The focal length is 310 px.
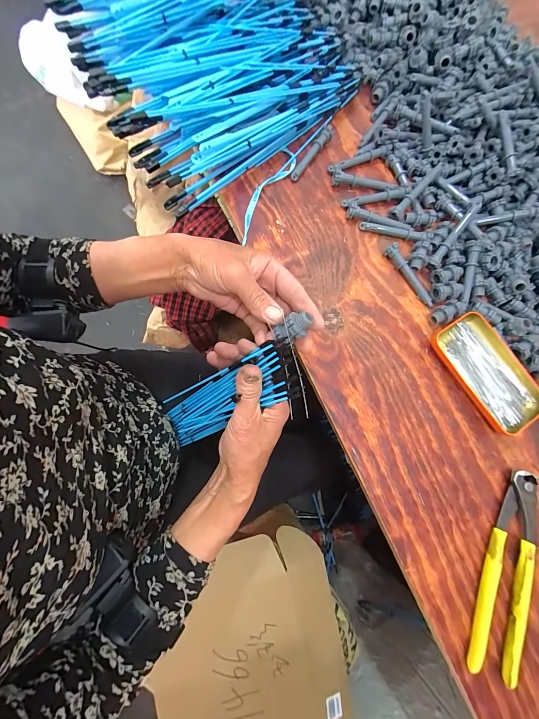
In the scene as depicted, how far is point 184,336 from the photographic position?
0.871 metres

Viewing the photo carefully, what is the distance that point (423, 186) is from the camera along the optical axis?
430mm

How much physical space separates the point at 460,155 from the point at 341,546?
1063 mm

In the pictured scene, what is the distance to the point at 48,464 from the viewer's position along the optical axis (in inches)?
8.59

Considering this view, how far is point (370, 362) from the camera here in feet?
1.239

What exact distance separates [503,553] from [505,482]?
0.246 feet

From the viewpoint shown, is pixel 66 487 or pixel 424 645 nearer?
pixel 66 487

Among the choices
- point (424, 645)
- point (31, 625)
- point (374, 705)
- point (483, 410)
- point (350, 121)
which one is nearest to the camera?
point (31, 625)

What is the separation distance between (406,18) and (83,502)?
768mm

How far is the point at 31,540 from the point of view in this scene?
188 mm

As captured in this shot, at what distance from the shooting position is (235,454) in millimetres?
298

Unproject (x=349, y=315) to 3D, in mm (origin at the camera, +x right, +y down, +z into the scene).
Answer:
(101, -56, 390)

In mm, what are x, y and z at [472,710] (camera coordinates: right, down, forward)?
(203, 352, 307)

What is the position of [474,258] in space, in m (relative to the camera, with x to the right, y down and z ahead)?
(0.267, -0.131, 0.399)

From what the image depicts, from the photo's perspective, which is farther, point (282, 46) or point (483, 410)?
point (282, 46)

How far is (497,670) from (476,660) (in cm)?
3.7

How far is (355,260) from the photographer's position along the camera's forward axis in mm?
409

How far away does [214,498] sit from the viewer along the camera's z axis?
0.316 meters

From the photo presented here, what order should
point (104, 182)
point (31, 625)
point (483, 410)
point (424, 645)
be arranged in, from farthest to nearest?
point (104, 182)
point (424, 645)
point (483, 410)
point (31, 625)

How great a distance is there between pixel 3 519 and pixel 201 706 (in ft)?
2.151

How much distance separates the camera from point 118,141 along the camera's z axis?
113.8 cm

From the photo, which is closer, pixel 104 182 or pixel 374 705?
pixel 374 705

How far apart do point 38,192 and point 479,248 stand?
177.2 centimetres
